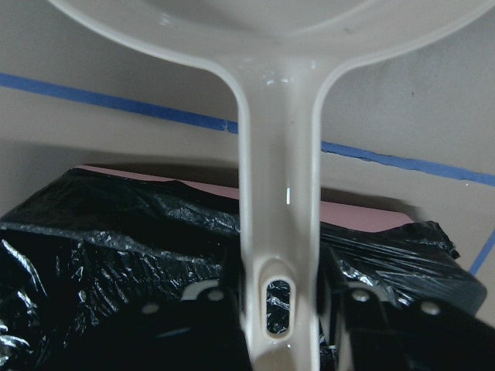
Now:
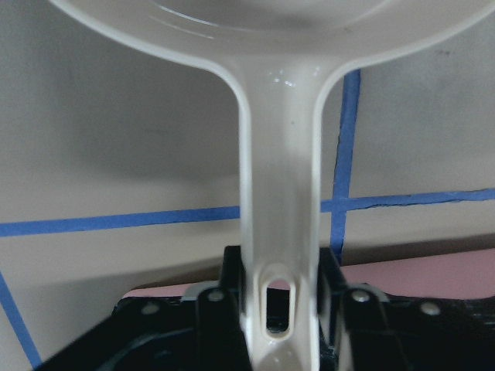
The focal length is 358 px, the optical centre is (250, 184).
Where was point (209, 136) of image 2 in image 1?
hidden
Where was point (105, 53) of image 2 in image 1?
out of view
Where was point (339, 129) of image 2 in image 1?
hidden
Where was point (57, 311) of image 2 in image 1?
[12, 167]
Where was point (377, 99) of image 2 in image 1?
hidden
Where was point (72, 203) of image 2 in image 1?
[51, 70]
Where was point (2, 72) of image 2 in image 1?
out of view
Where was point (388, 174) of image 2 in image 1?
hidden
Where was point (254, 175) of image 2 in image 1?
moved
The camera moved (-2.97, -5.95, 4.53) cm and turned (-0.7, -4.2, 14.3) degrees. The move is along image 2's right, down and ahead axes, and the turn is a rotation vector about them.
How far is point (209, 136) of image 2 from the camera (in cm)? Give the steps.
Match in image 1: hidden, so can't triangulate
Estimated depth: about 20.5 cm
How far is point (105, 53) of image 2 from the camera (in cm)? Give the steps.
Match in image 1: out of view, so can't triangulate
Estimated depth: about 18.4 cm
